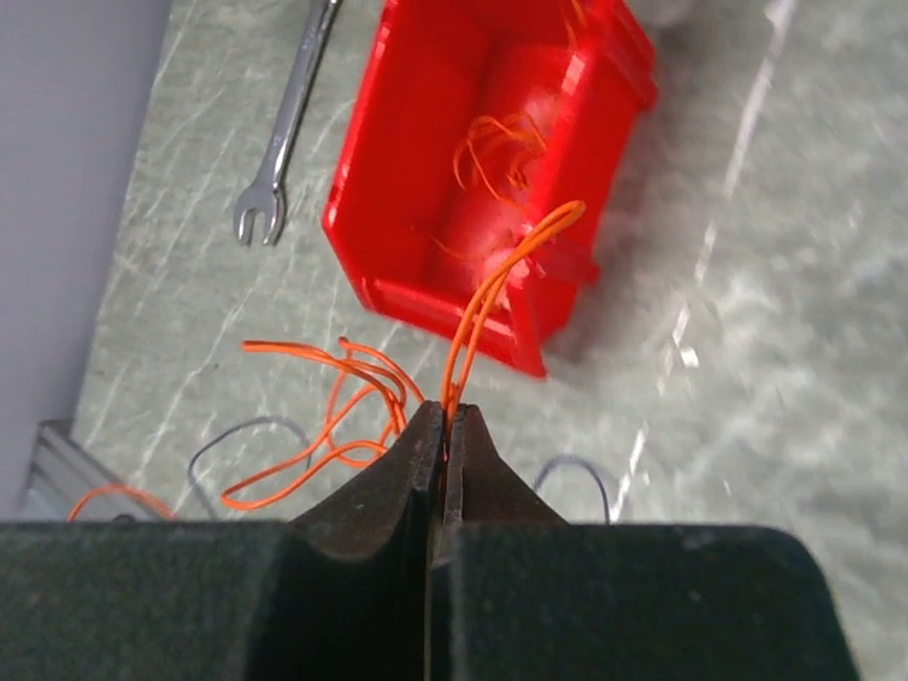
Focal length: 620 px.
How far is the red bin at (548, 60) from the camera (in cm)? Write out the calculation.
Actual size ≈ 12.9 cm
Edges: (354, 114), (606, 197)
Apparent size = √((606 − 354)² + (197 − 114)²) = 265 px
Depth = focal length × actual size ÷ apparent size = 620 × 12.9 ÷ 265 = 30.2 cm
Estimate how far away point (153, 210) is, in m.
0.528
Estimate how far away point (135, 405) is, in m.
0.526
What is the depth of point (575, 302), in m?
0.318
